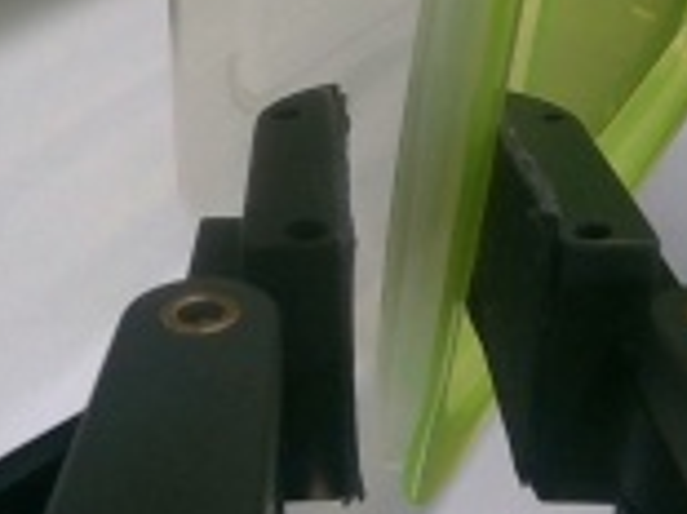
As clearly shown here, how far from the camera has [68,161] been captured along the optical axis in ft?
0.817

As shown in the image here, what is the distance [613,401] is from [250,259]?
3.4 centimetres

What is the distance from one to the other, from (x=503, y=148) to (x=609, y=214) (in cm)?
1.7

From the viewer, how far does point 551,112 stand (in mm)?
105

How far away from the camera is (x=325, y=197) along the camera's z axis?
91 millimetres

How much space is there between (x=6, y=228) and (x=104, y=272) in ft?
0.084

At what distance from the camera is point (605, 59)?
198mm

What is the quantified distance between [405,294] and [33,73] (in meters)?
0.181

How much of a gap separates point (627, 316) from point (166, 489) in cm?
4.2

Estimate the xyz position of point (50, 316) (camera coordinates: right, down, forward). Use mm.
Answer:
(-69, 14, 227)

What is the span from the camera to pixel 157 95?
0.274 metres

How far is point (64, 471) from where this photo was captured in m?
0.061

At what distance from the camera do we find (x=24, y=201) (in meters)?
0.238

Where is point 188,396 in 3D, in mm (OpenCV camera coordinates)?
(-11, 10, 67)

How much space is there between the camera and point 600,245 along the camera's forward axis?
0.080 metres

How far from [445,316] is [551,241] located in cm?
2.8

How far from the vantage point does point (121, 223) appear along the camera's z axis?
248mm

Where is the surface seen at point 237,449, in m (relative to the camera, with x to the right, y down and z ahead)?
(-0.007, 0.012, 0.063)
